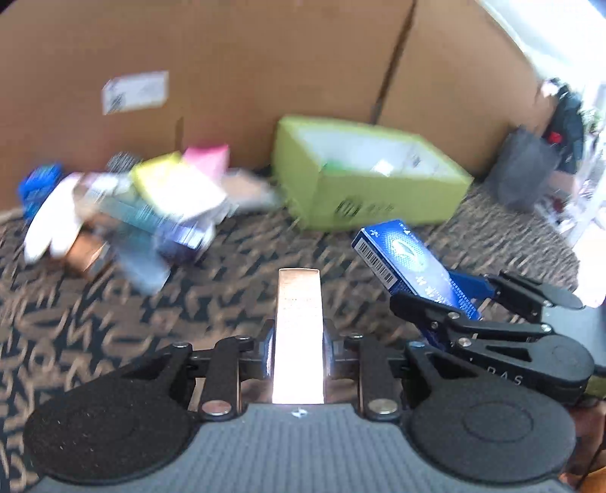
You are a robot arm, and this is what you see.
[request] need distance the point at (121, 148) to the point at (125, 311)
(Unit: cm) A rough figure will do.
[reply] About 21 centimetres.
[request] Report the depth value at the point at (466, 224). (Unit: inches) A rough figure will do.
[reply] About 19 inches.
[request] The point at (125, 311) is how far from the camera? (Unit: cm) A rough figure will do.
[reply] It's roughly 21 centimetres from the lens.
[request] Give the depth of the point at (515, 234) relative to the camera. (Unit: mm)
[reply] About 532 millimetres.
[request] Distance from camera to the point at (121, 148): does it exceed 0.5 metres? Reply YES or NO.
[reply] NO
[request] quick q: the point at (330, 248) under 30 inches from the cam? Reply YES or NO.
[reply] YES
